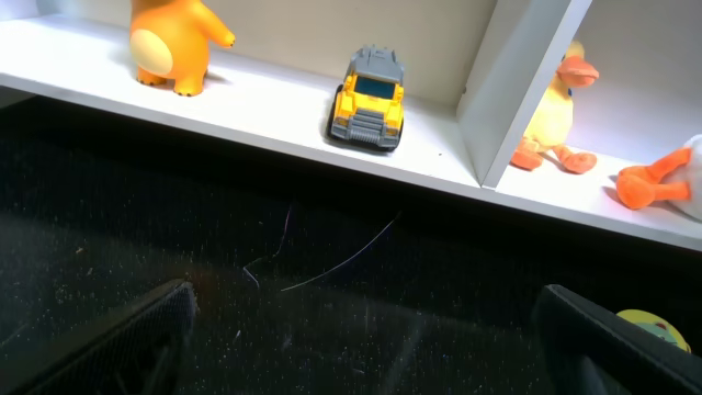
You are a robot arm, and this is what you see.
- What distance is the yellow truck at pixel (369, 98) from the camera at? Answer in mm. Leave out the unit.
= 291
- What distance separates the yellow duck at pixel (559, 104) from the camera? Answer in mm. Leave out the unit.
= 344
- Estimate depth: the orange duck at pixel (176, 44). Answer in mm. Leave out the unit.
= 299
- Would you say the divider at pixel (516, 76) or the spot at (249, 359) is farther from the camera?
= divider at pixel (516, 76)
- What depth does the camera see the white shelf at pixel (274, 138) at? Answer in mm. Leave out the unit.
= 298
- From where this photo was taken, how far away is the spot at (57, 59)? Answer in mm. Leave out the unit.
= 338
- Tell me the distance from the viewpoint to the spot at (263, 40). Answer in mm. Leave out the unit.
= 444
